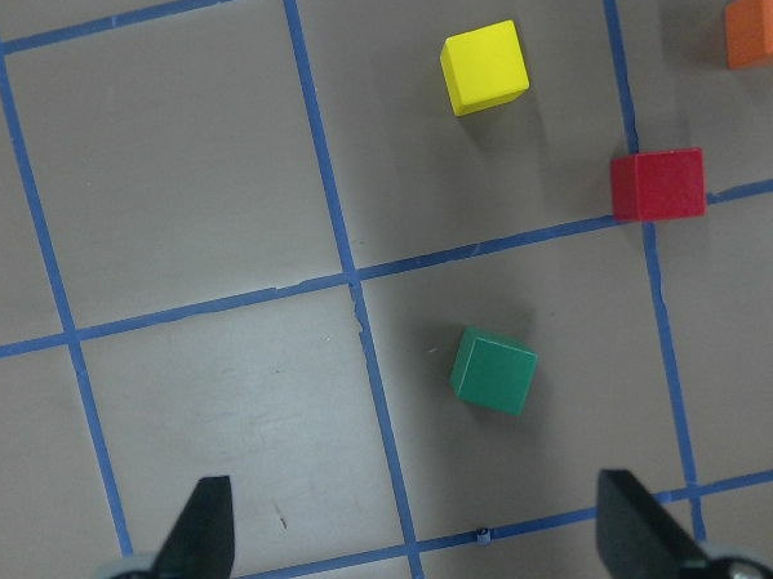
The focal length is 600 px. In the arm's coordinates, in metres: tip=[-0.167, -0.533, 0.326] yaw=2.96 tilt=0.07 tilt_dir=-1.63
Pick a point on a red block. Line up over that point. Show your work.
Red block: pixel (657, 185)
Where the gripper would land: (385, 323)
Offset right in the image ~ 0.196 m
Offset up in the image ~ 0.104 m
Image right, in the arm's axes = (cos(yaw), sin(yaw)) = (cos(2.96), sin(2.96)) = (-0.984, 0.181)
Image up, in the arm's axes = (-sin(yaw), cos(yaw)) = (-0.181, -0.984)
Move = offset right * image right + offset up * image up = 0.196 * (-0.984, 0.181) + 0.104 * (-0.181, -0.984) = (-0.212, -0.067) m
Target = tip + move = (-0.167, -0.533) + (-0.212, -0.067) = (-0.379, -0.600) m
Length of the move = sqrt((-0.212)**2 + (-0.067)**2) = 0.222 m
Already lined up (within 0.02 m)? 0.222 >= 0.02, so no
